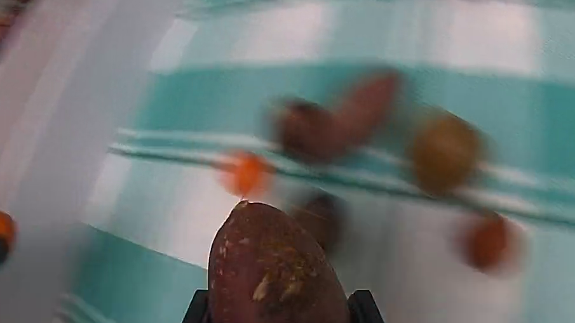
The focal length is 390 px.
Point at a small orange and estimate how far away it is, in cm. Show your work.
Position in the image: (244, 172)
Endpoints: (222, 169), (269, 180)
Size in pixels = √((269 − 222)² + (180 − 169)²) = 48 px
Actual size ≈ 3.2 cm
Depth = focal length × actual size ÷ size in pixels = 390 × 3.2 ÷ 48 = 26.0 cm
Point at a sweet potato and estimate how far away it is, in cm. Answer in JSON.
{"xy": [279, 309], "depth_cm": 9.3}
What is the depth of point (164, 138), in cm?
34.4
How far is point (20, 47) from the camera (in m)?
0.493
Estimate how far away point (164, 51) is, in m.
0.400
